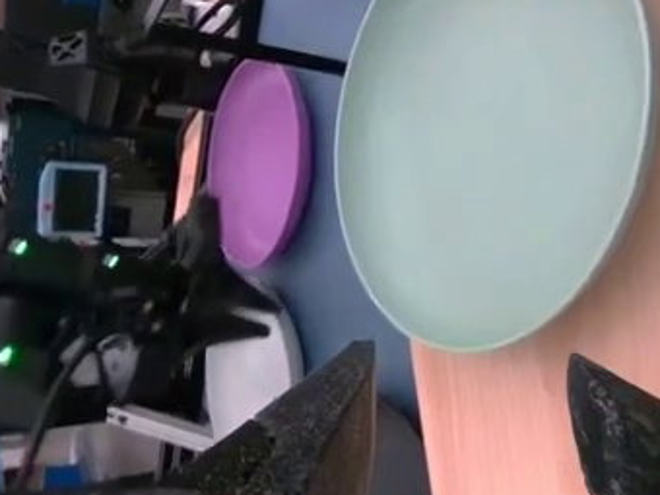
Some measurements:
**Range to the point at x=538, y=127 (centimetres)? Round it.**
About 27 centimetres

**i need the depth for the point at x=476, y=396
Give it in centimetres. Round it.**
About 30 centimetres

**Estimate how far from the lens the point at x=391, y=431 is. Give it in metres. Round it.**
About 0.42 metres

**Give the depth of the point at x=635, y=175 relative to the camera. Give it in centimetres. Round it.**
About 19 centimetres

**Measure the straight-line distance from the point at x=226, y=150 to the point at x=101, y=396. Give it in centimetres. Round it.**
About 31 centimetres

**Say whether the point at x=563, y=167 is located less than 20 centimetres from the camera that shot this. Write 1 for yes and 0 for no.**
0

